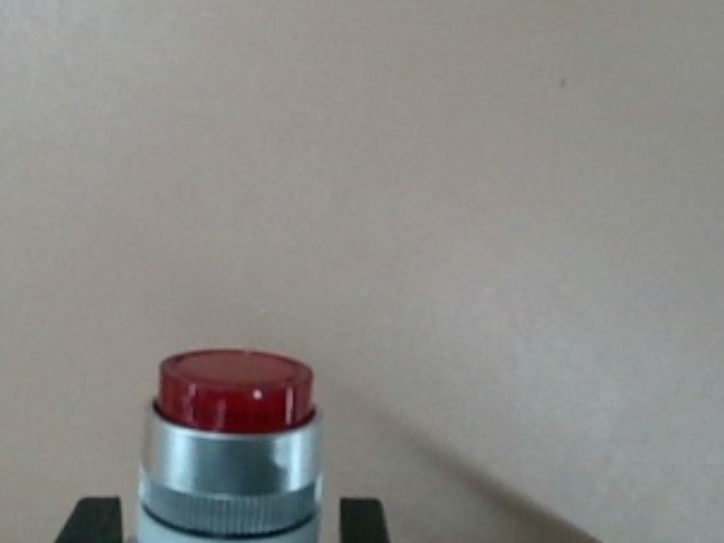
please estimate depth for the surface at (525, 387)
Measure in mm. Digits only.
470
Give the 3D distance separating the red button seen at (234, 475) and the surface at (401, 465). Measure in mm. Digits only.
340
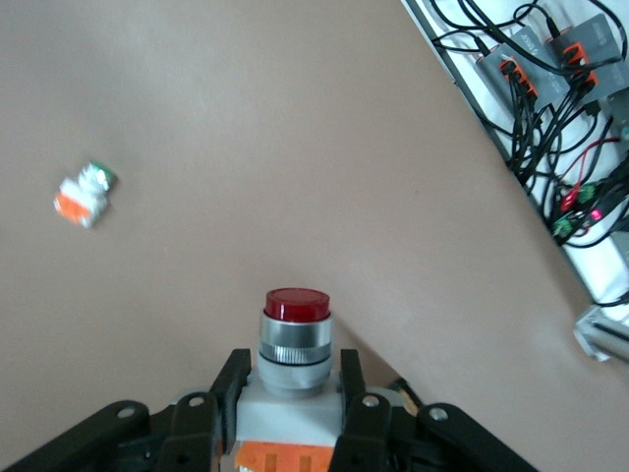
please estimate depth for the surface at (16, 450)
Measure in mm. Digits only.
453
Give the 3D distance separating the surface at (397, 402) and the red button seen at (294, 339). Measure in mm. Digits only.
405
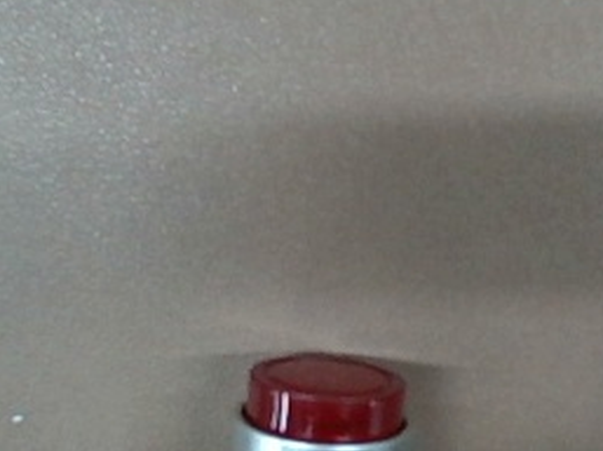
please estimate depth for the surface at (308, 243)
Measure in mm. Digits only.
147
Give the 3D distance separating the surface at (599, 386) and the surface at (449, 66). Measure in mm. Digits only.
57
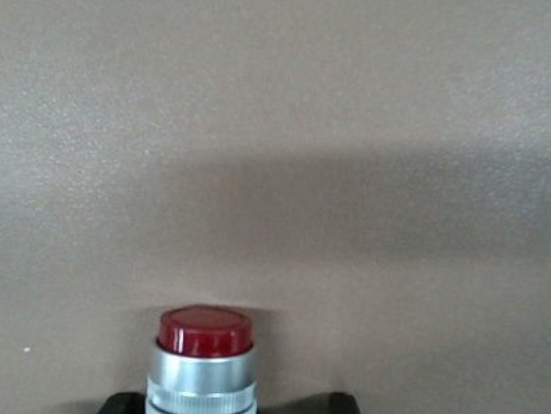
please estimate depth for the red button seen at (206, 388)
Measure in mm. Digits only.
126
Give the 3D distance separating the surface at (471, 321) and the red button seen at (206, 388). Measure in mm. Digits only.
77
